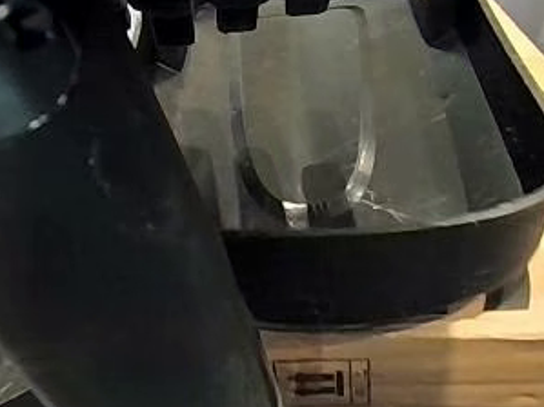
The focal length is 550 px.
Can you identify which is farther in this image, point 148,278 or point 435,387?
point 435,387

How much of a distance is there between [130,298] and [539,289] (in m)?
0.14

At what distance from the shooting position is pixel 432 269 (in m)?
0.14

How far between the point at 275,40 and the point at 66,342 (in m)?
0.23

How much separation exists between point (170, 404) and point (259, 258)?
0.07m

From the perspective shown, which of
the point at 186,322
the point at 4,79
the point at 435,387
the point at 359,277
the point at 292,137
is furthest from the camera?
the point at 292,137

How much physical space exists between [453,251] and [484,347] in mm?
39

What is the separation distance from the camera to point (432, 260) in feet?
0.46

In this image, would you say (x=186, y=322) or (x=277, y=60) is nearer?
(x=186, y=322)

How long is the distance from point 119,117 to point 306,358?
125 mm

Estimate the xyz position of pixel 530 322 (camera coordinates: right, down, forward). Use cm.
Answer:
(6.7, 3.1, 16.3)

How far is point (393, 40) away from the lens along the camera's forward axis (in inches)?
10.07

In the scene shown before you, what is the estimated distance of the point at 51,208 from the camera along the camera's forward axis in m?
0.05

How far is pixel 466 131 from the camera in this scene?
20.1cm

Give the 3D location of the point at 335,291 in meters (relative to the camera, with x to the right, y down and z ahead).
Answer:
(0.015, 0.021, 0.144)

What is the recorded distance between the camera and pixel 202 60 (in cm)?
26.0

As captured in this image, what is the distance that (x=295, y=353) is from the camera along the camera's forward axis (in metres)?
0.17

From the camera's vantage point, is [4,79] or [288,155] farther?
[288,155]

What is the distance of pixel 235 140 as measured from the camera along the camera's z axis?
216 millimetres

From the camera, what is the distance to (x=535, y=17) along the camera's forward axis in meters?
0.33

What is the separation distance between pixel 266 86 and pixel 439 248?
127 millimetres

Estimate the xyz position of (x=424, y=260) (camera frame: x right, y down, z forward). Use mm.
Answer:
(35, 13, 139)

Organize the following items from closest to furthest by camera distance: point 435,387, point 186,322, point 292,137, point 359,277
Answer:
point 186,322, point 359,277, point 435,387, point 292,137
